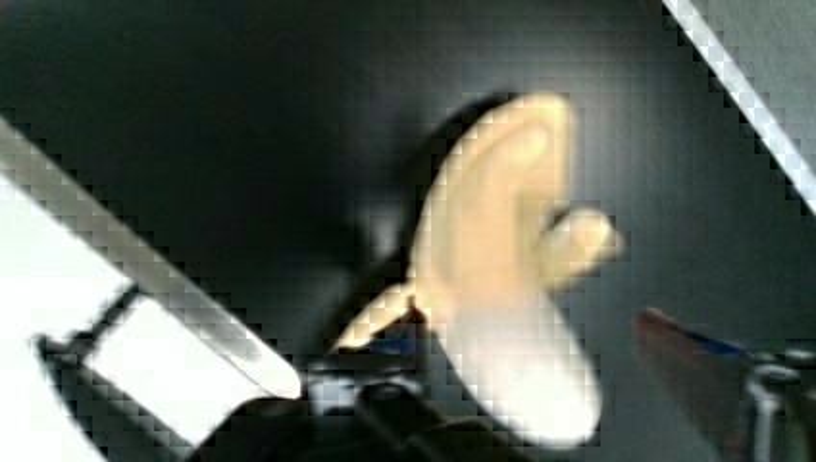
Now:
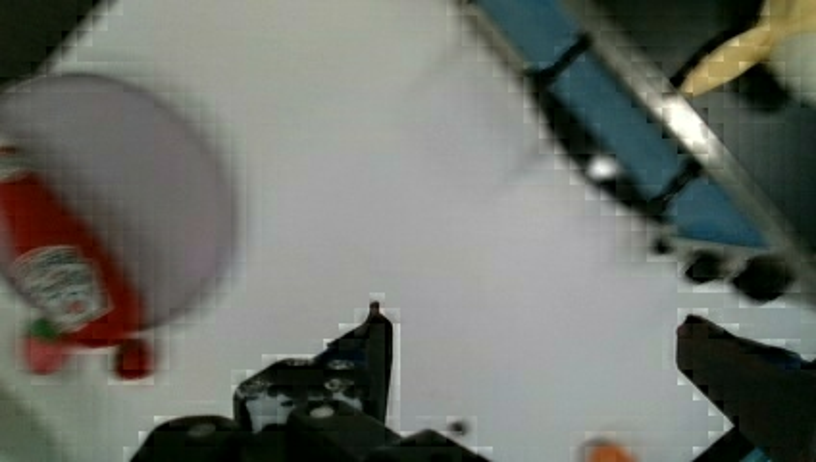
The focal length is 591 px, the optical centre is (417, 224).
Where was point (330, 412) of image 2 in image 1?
on the gripper
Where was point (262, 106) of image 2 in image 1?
out of view
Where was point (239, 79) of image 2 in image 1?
out of view
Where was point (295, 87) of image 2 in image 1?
out of view
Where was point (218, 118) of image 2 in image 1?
out of view
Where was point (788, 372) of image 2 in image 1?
on the gripper
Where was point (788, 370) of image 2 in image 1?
on the gripper
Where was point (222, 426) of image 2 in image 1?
on the gripper
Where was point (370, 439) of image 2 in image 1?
on the gripper
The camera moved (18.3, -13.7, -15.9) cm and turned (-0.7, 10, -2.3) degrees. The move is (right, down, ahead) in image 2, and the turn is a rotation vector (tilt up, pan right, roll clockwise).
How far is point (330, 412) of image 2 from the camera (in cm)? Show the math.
Match in image 1: it moves with the camera, so can't triangulate
Depth by eye ~ 9.9 cm
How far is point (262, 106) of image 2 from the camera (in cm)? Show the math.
Match in image 1: out of view, so can't triangulate
Depth by eye ~ 51.8 cm
